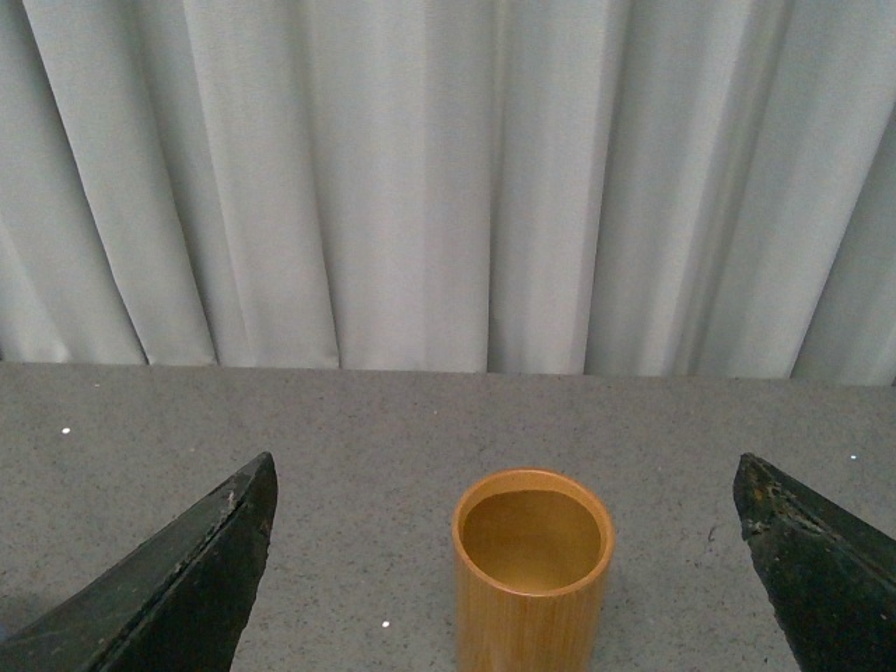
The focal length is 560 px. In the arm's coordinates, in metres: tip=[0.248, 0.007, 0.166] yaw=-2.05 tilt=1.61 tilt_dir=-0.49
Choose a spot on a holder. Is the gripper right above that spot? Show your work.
Holder: at (532, 580)
Where the gripper would land: below the image
Gap right in the image ≈ 0.036 m
Gap up in the image ≈ 0.155 m
Image right, in the arm's axes = (cos(yaw), sin(yaw)) = (cos(-2.05), sin(-2.05)) = (-0.461, -0.887)
Image up, in the arm's axes = (-sin(yaw), cos(yaw)) = (0.887, -0.461)
Move = gap right · image right + gap up · image up = 0.036 · (-0.461, -0.887) + 0.155 · (0.887, -0.461) = (0.121, -0.103) m
Goal = tip + move = (0.248, 0.007) + (0.121, -0.103) = (0.369, -0.096) m
Length of the move = √(0.121² + (-0.103)²) = 0.159 m
Lined up (within 0.02 m)? 0.159 ≥ 0.02, so no
